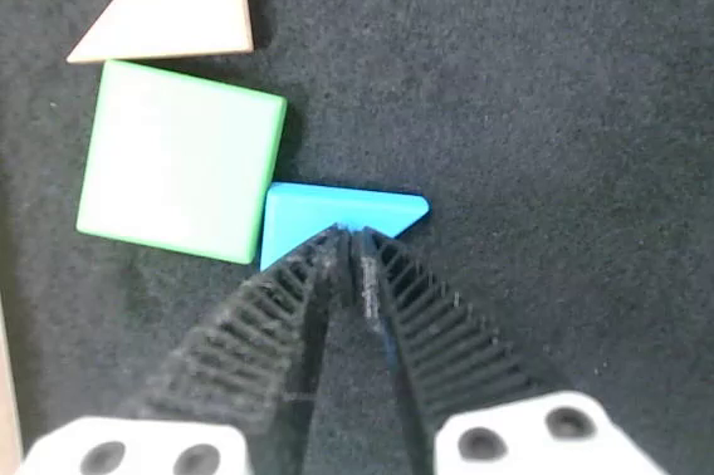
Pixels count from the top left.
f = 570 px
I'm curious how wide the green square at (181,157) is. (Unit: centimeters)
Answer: Somewhere near 3.7 cm.
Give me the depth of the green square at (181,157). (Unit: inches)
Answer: Around 4.6 in.
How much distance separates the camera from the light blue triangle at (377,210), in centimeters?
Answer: Approximately 12.6 cm.
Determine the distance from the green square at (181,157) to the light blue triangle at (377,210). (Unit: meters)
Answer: It's about 0.042 m.
